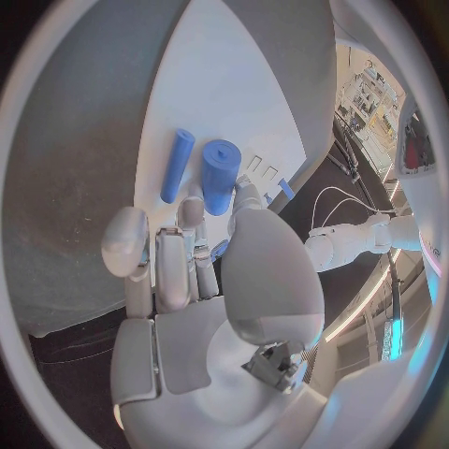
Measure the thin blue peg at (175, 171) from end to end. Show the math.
True size ≈ 5.0 cm
Endpoints: (167, 203), (186, 131)
Size in the image = √((186 − 167)² + (203 − 131)²) = 74 px
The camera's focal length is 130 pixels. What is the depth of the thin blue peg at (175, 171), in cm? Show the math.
Depth = focal length × true size / size in the image = 130 × 5.0 / 74 = 8.8 cm
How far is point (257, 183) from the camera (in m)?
0.185
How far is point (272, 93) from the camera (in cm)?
9.6
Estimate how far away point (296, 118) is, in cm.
14.9
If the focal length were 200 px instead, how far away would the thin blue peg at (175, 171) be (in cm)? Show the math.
Depth = focal length × true size / size in the image = 200 × 5.0 / 74 = 13.5 cm
